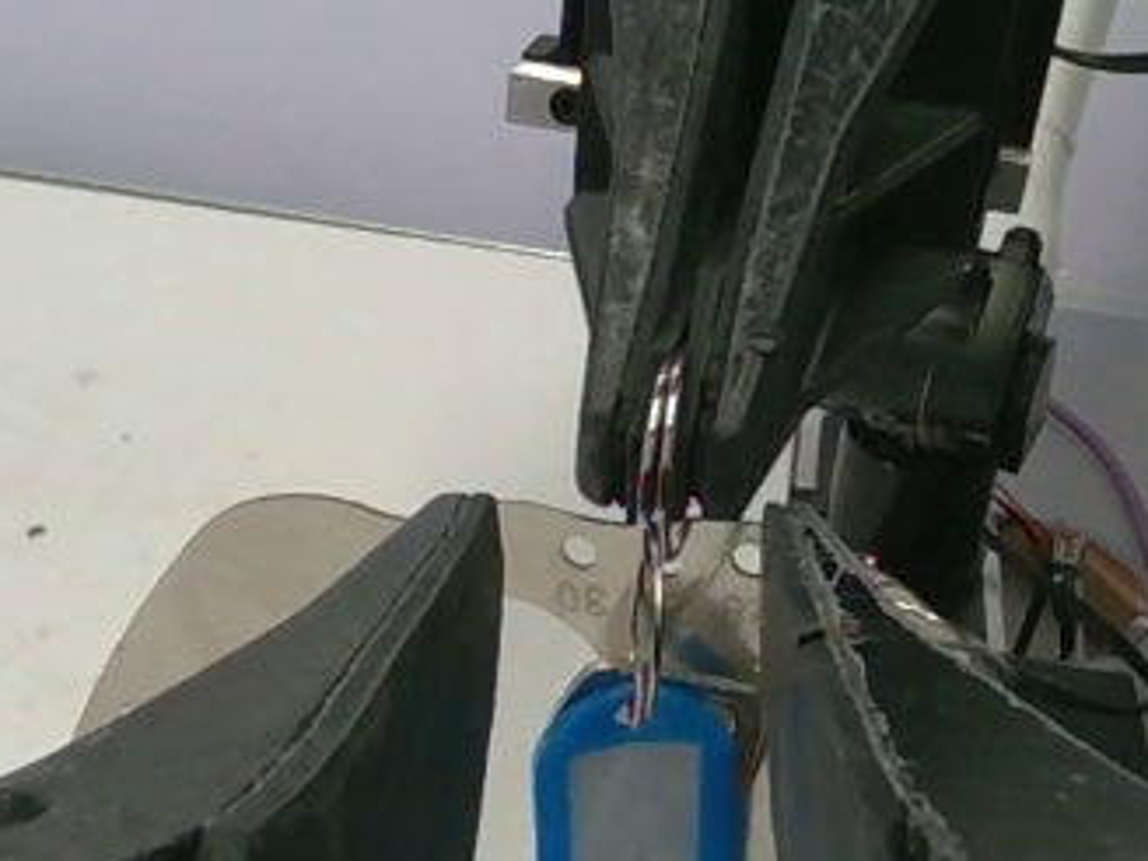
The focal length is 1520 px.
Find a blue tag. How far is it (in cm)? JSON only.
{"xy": [638, 799], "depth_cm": 15.4}
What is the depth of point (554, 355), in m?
0.74
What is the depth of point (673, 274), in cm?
16.6
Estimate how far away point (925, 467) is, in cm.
55.7
